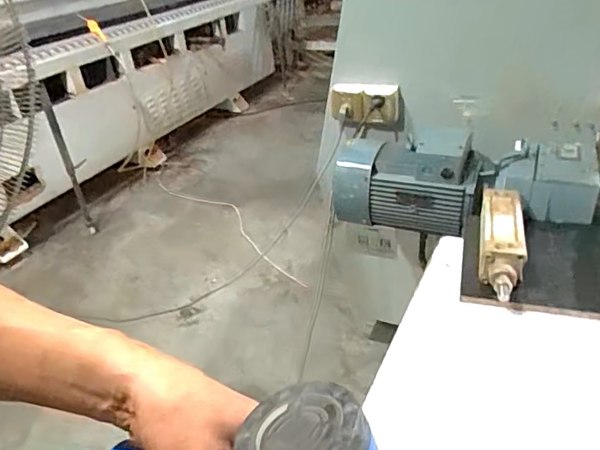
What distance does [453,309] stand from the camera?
795mm

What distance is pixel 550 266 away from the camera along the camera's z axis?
823 mm

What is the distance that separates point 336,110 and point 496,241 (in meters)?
0.665

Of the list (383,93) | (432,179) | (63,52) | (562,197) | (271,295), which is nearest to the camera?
(562,197)

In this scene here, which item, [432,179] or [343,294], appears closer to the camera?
[432,179]

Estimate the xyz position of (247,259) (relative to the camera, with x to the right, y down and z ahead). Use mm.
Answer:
(-268, 174, 2491)

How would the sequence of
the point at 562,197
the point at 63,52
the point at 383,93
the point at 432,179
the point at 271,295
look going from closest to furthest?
the point at 562,197 → the point at 432,179 → the point at 383,93 → the point at 271,295 → the point at 63,52

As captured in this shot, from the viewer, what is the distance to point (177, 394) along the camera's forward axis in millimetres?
282

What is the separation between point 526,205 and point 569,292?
227 mm

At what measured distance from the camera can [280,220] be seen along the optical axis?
2795 mm

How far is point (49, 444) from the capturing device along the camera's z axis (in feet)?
5.295

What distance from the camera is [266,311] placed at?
2319 mm

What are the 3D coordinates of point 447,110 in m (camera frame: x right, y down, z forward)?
(0.378, -0.294, 1.246)

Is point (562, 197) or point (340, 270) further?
point (340, 270)

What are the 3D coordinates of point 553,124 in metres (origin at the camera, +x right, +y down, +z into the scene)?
(0.596, -0.237, 1.145)

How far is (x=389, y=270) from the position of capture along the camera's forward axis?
2.395 meters

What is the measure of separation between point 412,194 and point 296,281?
129.4 cm

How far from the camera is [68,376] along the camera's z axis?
0.312 meters

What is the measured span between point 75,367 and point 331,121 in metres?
1.110

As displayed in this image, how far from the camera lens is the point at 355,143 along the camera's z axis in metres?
1.151

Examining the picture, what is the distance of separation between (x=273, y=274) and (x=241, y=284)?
6.67 inches

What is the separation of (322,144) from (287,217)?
4.763ft

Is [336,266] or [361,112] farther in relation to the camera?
[336,266]
